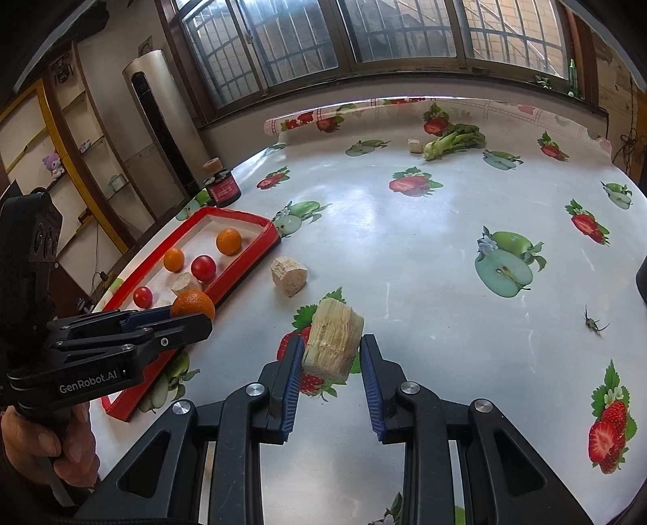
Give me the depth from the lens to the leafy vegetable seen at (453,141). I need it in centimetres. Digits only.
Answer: 35
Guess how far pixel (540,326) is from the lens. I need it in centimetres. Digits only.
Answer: 14
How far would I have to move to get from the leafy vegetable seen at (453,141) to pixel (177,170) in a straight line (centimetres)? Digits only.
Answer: 196
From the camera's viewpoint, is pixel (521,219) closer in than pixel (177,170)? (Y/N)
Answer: Y
